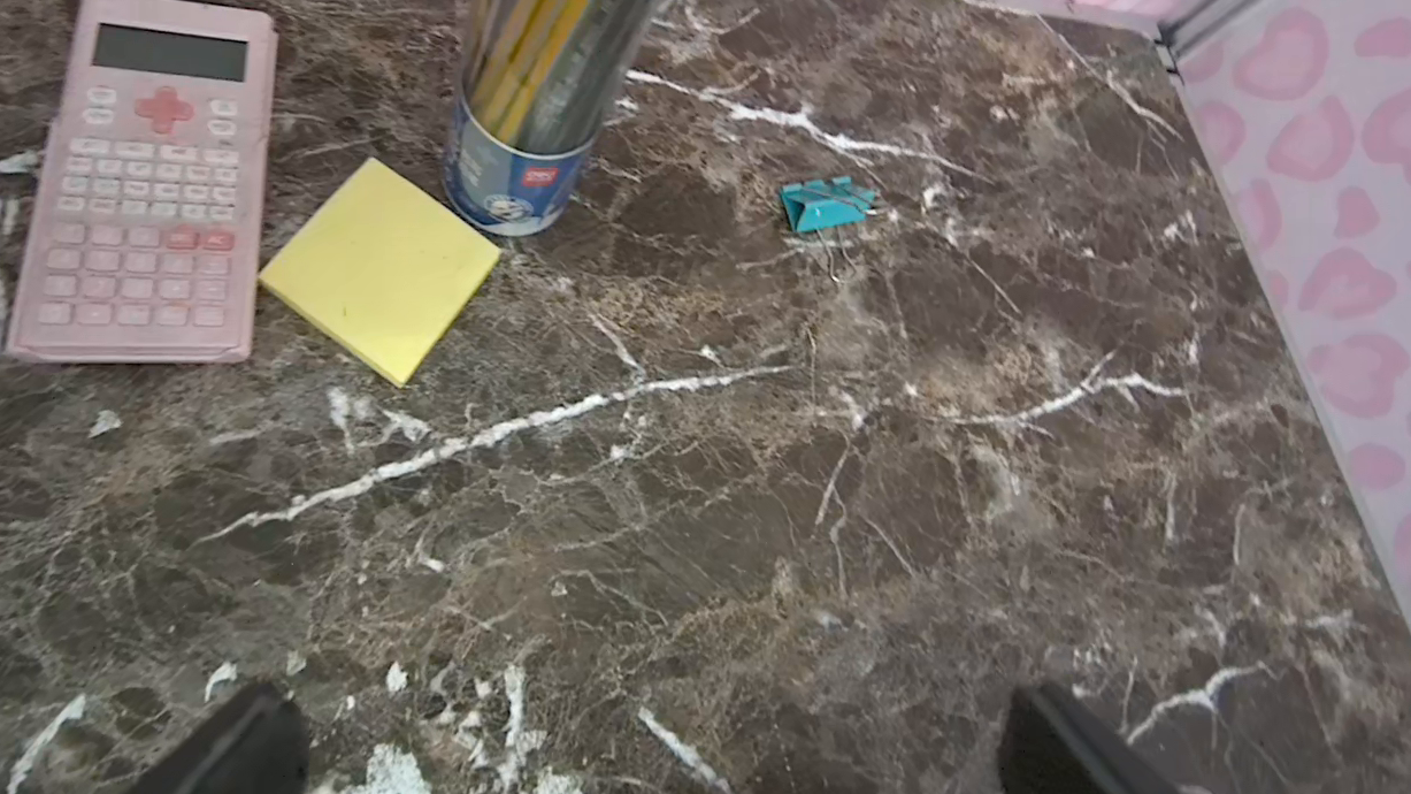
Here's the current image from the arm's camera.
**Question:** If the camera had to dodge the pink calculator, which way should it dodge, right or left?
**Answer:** Right.

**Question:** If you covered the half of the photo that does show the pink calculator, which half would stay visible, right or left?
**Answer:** Right.

